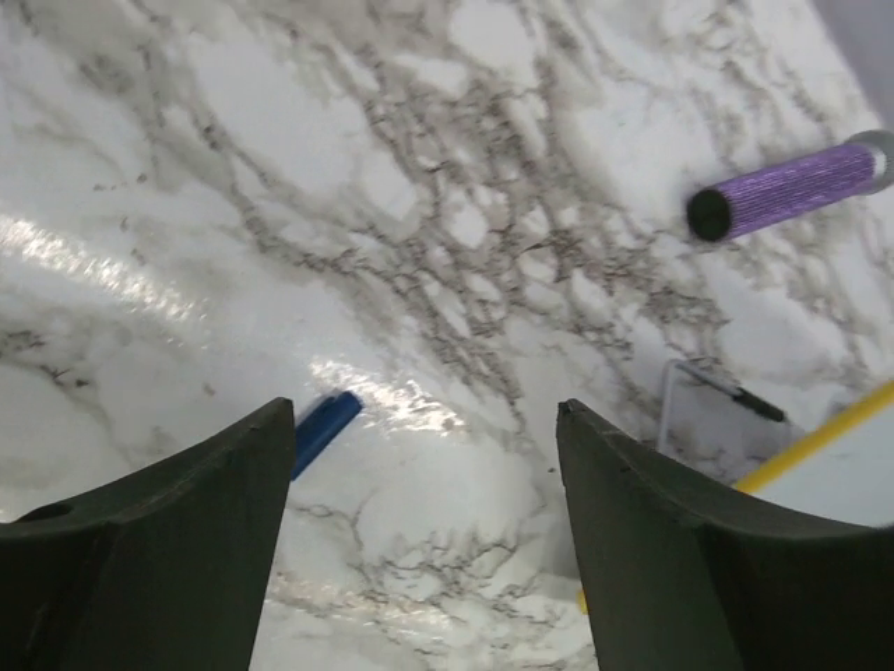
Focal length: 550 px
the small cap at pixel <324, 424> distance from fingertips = 0.089m
